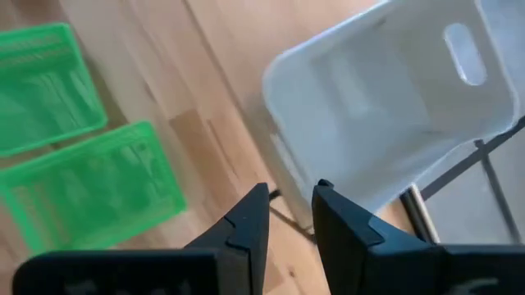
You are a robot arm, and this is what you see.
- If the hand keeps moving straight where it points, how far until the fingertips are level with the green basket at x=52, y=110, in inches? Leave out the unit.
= 8.4
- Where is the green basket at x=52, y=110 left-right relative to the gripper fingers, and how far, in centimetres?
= left by 26.6
